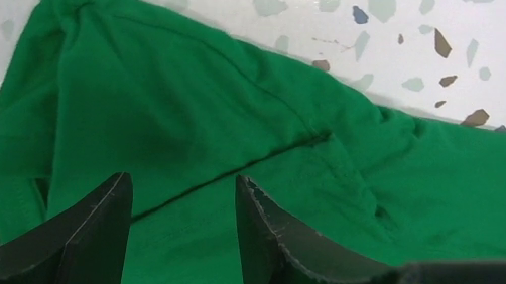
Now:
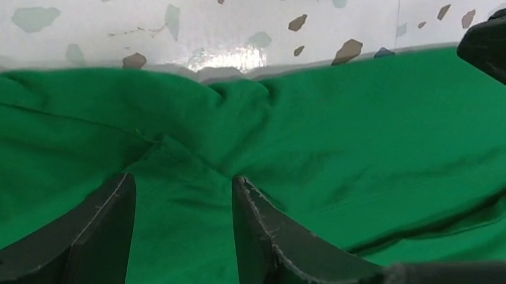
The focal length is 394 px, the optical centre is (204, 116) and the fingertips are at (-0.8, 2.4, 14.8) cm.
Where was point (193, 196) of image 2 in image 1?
[335, 192]
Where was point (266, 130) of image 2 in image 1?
[404, 158]
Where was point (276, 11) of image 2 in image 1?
[436, 65]
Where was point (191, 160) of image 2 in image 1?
[346, 160]
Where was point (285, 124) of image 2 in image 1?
[420, 159]
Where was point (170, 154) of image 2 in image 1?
[333, 149]
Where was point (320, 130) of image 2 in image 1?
[437, 177]
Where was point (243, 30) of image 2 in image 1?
[406, 71]
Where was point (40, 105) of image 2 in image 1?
[253, 73]
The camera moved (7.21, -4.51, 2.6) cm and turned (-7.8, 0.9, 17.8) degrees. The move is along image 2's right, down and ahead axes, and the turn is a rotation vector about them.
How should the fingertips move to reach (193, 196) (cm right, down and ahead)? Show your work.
In image 1: (335, 192)
Lens distortion: small
With the camera's turn undone = (335, 192) rotated by (7.8, -0.9, -17.8) degrees = (335, 96)
Disparity in x = 335 - 193 = 142 px
Pixels from centre = 335 - 204 = 131 px
Depth = (focal length * move right - pixels from centre * move ahead) / disparity = (394 * 7.21 - 131 * 2.6) / 142 = (2840.74 - 340.6) / 142 = 2500.14 / 142 = 17.6 cm
Right of the camera = (x - centre x) * depth / focal length = (193 - 204) * 17.6 / 394 = -0.5 cm
Down from the camera = (y - centre y) * depth / focal length = (196 - 116) * 17.6 / 394 = 3.6 cm
From the fingertips = (right, down, depth) - fingertips = (-0.5, 3.6, 17.6) - (-0.8, 2.4, 14.8) = (0.3, 1.2, 2.8) cm
If I closed now, would that point be between the fingertips? no
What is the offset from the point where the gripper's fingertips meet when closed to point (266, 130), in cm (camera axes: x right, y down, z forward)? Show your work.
In image 1: (404, 158)
Lens distortion: small
With the camera's turn undone = (404, 158) rotated by (7.8, -0.9, -17.8) degrees = (392, 43)
Disparity in x = 392 - 266 = 126 px
Pixels from centre = 392 - 204 = 188 px
Depth = (focal length * move right - pixels from centre * move ahead) / disparity = (394 * 7.21 - 188 * 2.6) / 126 = (2840.74 - 488.8) / 126 = 2351.94 / 126 = 18.7 cm
Right of the camera = (x - centre x) * depth / focal length = (266 - 204) * 18.7 / 394 = 2.9 cm
Down from the camera = (y - centre y) * depth / focal length = (130 - 116) * 18.7 / 394 = 0.7 cm
From the fingertips = (right, down, depth) - fingertips = (2.9, 0.7, 18.7) - (-0.8, 2.4, 14.8) = (3.7, -1.7, 3.9) cm
If I closed now, would that point be between the fingertips? no
